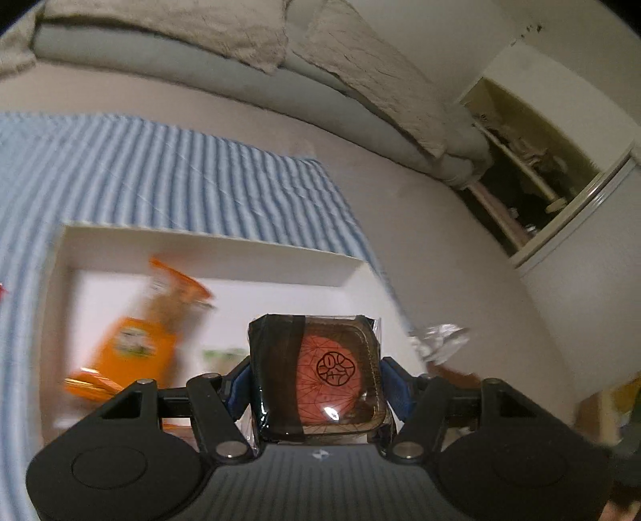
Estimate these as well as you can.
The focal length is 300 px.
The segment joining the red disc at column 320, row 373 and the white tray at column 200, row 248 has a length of 6.8 inches.
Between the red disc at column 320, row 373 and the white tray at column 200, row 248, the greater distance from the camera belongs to the white tray.
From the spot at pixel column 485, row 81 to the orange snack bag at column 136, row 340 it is 71.6 inches.
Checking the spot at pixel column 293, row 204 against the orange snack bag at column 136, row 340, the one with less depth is the orange snack bag at column 136, row 340.
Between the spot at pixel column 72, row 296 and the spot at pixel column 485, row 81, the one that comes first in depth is the spot at pixel column 72, row 296.
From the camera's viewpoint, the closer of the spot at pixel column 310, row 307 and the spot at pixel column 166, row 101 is the spot at pixel column 310, row 307.
